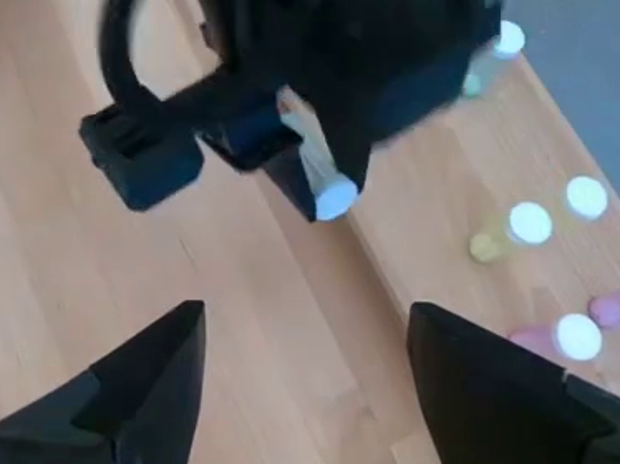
[request] Does the white cap @ x=577, y=333 have a width below 0.01 m?
[reply] nope
[request] To head to the white cap @ x=577, y=333, should the bottle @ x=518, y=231 move down or up in the image?
[reply] down
[request] If we moved the white cap @ x=577, y=333 instead of the camera, which way sideways would it need to go to be horizontally centred in the photo?
[reply] left
[request] hey, quick one: which side does the bottle need to scoot toward to be centred horizontally in the picture?
[reply] left
